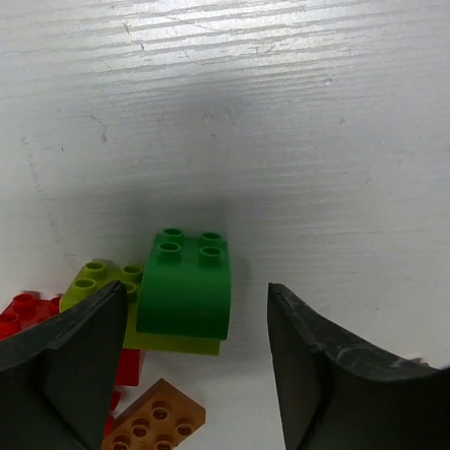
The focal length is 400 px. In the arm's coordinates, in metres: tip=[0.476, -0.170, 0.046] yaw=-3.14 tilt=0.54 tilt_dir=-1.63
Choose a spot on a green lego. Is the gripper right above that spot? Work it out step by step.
Green lego: pixel (184, 299)
Where the gripper would land: (195, 292)
Offset right in the picture ≈ -0.004 m
Offset up in the picture ≈ 0.002 m
Picture right, in the arm's axes = (cos(yaw), sin(yaw)) = (cos(-3.14), sin(-3.14)) = (-1.000, -0.002)
Picture up, in the arm's axes = (-sin(yaw), cos(yaw)) = (0.002, -1.000)
Move = offset right × picture right + offset up × picture up = -0.004 × (-1.000, -0.002) + 0.002 × (0.002, -1.000) = (0.004, -0.002) m
Target = tip + move = (0.476, -0.170) + (0.004, -0.002) = (0.480, -0.172) m
Length of the move = √(0.004² + (-0.002)²) = 0.004 m
Lined up (within 0.02 m)? 0.004 < 0.02, so yes
